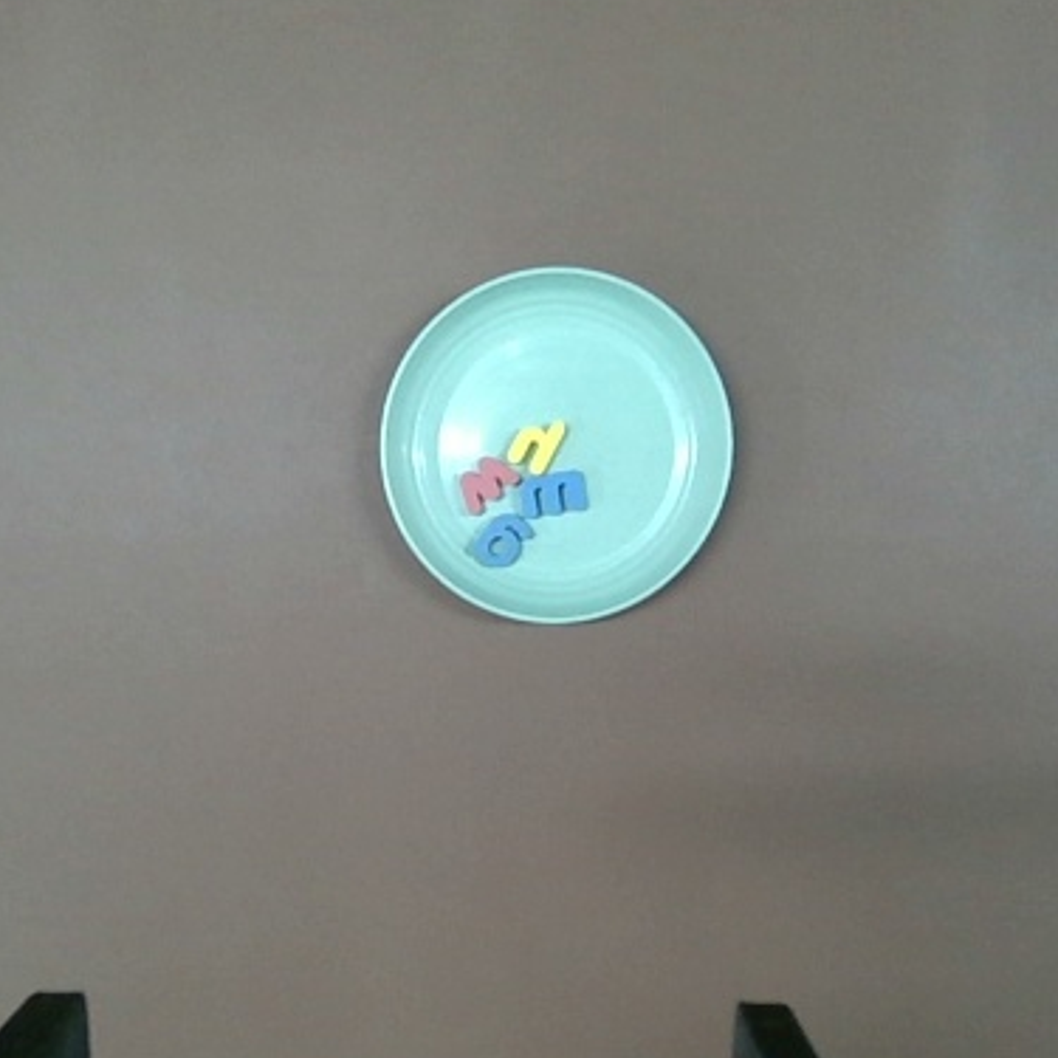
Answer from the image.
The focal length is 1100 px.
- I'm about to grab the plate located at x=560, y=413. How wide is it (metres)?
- 0.200 m
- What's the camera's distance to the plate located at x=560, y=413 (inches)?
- 25.2 in
